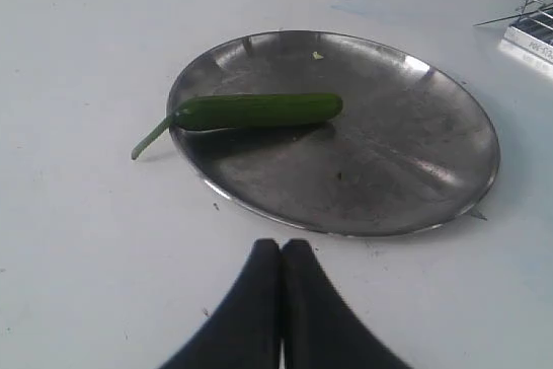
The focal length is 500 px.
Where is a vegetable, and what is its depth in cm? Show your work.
Pixel: (256, 112)
Edges: (153, 130), (338, 95)
Size in the image = √((338 - 153)² + (130 - 95)²) = 188 px
Actual size ≈ 13.7 cm
Distance from the camera = focal length · actual size / size in the image = 500 · 13.7 / 188 = 36.4 cm
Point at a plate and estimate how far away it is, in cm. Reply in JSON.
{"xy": [398, 175], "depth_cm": 34.2}
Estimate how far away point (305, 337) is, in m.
0.077
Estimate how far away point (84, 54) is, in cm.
44.6
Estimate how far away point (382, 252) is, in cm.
29.2
